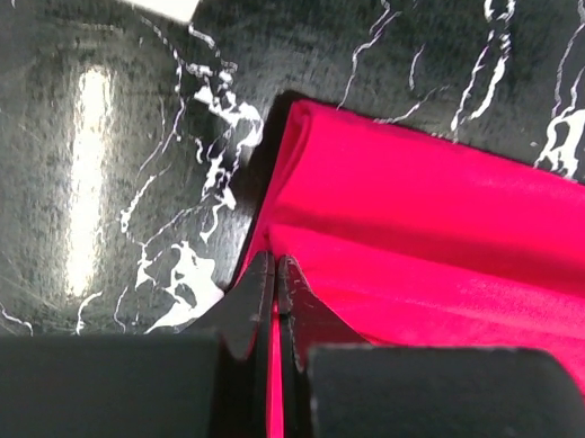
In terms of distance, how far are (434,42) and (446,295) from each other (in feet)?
0.38

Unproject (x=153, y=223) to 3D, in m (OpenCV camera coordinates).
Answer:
(-0.057, 0.002, 0.180)

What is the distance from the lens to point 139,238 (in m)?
0.18

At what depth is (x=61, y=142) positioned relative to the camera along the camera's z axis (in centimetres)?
16.0

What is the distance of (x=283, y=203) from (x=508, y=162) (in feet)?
0.35

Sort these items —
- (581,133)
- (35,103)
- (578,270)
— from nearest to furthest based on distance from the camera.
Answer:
1. (35,103)
2. (581,133)
3. (578,270)

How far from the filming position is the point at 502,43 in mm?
183

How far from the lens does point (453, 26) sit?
17.5 cm

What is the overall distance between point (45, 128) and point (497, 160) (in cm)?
18.8

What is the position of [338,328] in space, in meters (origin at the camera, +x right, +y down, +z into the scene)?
(0.009, 0.021, 0.086)

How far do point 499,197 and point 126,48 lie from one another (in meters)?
0.17

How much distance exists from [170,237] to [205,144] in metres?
0.04

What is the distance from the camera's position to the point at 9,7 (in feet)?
0.46

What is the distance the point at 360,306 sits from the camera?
209 millimetres

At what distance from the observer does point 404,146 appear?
0.18 meters

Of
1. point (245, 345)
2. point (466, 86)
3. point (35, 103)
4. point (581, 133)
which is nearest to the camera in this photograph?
point (245, 345)

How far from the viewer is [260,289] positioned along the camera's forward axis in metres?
0.11

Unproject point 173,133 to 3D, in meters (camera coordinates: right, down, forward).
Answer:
(-0.046, -0.033, 0.168)

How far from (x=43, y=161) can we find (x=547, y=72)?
0.21 metres

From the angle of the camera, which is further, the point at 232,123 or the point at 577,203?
the point at 577,203

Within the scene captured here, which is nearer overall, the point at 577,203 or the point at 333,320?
the point at 333,320

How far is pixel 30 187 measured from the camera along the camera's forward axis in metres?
0.16

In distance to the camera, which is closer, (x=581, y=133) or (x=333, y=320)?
(x=333, y=320)
